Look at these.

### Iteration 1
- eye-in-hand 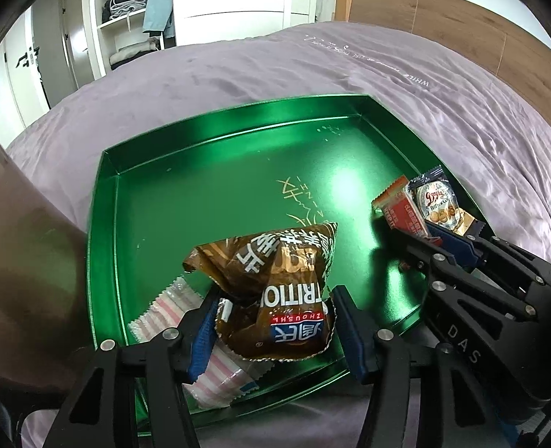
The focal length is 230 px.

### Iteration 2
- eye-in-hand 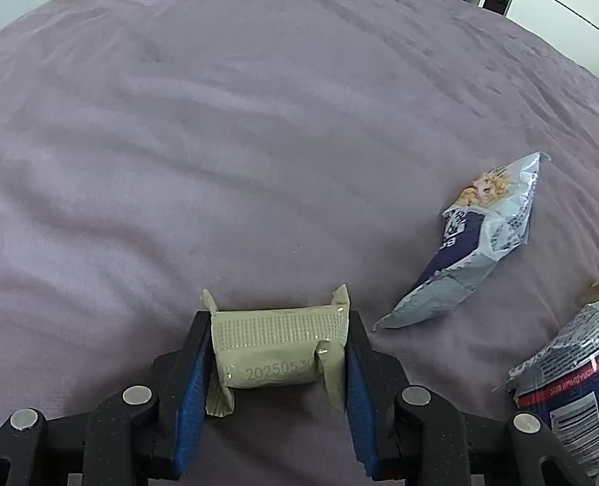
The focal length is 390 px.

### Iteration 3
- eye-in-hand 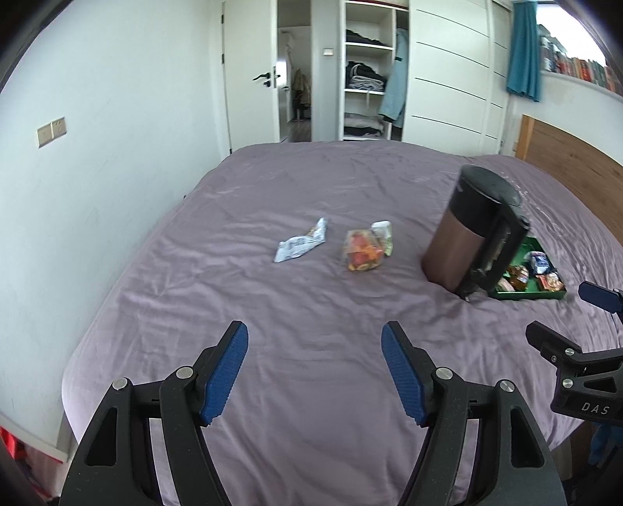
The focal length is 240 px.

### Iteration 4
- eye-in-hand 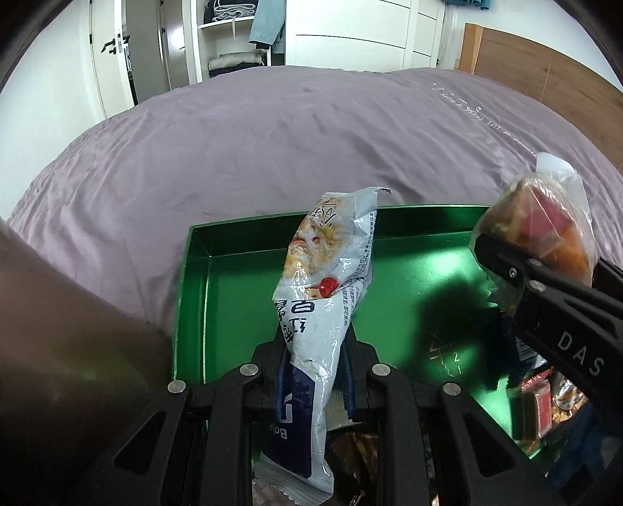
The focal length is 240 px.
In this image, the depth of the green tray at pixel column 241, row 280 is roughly 0.15 m.
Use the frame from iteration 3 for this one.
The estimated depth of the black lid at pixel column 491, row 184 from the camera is 0.29 m.
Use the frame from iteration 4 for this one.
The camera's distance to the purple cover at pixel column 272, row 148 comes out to 0.23 m.
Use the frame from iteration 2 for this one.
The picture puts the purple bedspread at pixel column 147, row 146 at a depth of 0.16 m.
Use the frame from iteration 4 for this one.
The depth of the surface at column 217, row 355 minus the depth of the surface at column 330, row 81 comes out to -0.35 m.
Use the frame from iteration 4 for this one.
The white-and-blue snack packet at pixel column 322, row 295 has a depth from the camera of 0.10 m.
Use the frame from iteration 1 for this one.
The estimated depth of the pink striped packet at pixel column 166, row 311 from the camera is 0.10 m.
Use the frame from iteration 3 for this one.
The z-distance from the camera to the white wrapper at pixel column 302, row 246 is 0.47 m.
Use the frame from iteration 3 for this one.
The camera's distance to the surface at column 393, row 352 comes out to 0.09 m.
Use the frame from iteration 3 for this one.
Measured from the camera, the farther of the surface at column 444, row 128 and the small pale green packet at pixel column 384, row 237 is the surface at column 444, row 128.
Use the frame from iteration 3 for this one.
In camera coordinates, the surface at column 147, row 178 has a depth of 1.10 m.
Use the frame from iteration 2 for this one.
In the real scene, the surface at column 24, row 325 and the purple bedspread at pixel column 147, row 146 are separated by 0.10 m, point to point.
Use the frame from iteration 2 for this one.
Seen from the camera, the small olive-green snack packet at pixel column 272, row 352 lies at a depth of 0.09 m.
